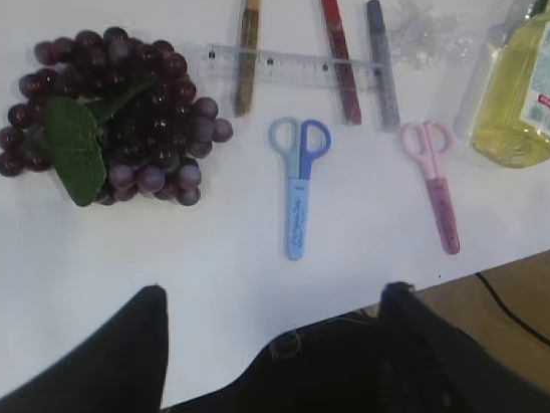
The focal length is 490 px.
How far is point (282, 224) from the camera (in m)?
0.407
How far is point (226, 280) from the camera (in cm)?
38.6
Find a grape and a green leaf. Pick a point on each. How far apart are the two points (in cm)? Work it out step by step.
Grape: at (10, 139), depth ≈ 35.3 cm
Green leaf: at (70, 125), depth ≈ 32.3 cm
Difference in the image plane ≈ 5.5 cm
Depth difference = 35.3 − 32.3 = 3.0 cm
Distance = √(difference in the image plane² + depth difference²) = √(5.5² + 3.0²) = 6.3 cm
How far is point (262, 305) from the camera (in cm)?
38.9
